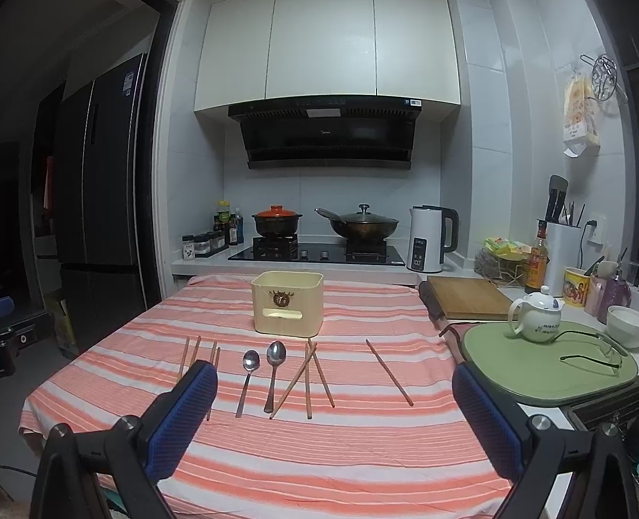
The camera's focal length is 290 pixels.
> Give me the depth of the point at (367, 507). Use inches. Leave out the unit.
9.1
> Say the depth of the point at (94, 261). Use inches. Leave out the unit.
46.7
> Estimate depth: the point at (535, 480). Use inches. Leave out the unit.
1.5
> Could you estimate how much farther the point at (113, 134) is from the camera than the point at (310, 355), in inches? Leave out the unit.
17.2
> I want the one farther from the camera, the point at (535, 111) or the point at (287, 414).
point at (535, 111)
